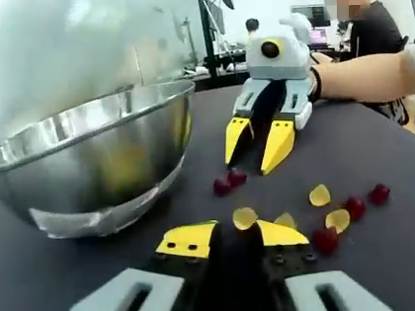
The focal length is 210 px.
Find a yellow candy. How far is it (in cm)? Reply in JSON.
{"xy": [245, 217], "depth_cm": 13.5}
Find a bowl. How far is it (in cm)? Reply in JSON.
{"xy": [91, 154], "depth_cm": 7.3}
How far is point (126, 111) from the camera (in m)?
0.226
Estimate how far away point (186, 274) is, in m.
0.064
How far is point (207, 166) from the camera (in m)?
0.219
